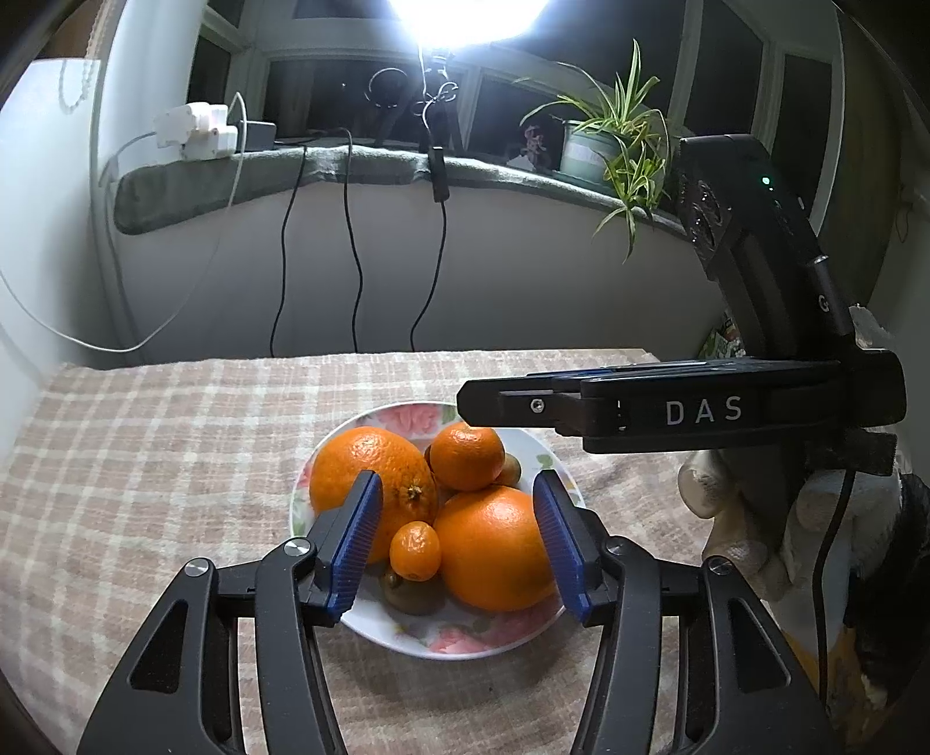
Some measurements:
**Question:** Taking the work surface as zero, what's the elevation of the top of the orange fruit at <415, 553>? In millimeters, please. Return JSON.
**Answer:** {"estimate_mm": 57}

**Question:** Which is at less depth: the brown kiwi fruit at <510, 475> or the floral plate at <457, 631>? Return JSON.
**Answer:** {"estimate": "floral plate"}

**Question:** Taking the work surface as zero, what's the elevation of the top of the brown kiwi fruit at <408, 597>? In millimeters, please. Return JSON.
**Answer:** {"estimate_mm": 37}

